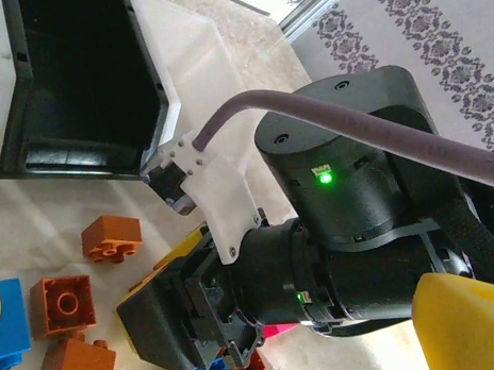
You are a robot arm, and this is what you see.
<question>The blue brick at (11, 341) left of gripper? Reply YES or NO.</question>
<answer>YES</answer>
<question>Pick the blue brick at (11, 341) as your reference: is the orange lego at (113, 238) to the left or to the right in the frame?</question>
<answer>right</answer>
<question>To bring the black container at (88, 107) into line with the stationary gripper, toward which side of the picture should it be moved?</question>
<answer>right</answer>
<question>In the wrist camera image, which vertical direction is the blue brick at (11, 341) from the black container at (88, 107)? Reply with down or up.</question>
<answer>down</answer>
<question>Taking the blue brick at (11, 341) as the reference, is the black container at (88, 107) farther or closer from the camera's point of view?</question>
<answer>farther</answer>
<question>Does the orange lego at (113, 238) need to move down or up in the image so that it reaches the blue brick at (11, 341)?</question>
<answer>down</answer>
